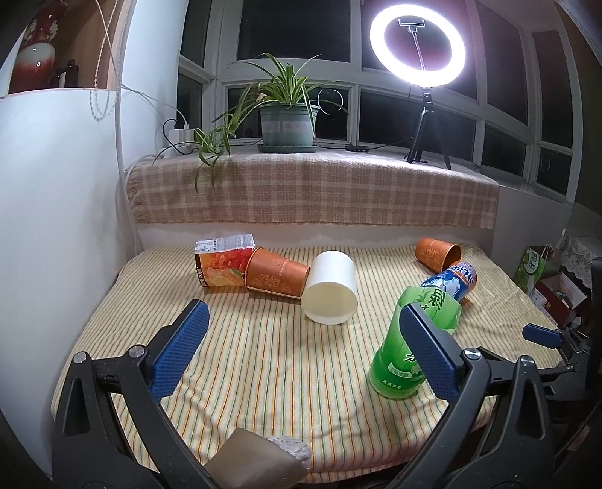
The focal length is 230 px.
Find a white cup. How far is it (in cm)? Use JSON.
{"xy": [331, 287], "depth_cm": 28.0}
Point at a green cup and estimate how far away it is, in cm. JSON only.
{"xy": [391, 359], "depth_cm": 18.2}
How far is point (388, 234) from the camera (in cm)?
49.9
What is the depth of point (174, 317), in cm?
29.2
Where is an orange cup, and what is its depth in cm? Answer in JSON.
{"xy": [276, 277], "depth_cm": 32.6}
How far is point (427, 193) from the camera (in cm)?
45.6
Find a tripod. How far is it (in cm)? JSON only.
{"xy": [427, 103], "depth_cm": 44.5}
